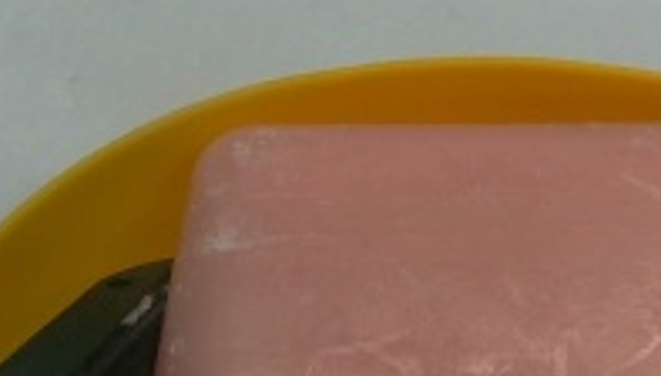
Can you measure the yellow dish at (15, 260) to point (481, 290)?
My estimate is 62 mm.
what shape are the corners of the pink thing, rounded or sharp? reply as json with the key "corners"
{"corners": "rounded"}
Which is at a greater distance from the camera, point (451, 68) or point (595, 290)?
Farther: point (451, 68)
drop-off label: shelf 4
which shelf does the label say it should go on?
shelf 4
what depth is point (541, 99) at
I'd say 104 mm.
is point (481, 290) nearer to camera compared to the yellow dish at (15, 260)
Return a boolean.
true
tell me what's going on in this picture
a smooth block with scuffs and pale scratches sits in a round-rimmed container on a light grey surface. something dark is tucked in at the lower left, partly hidden by the block.
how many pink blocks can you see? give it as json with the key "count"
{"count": 1}
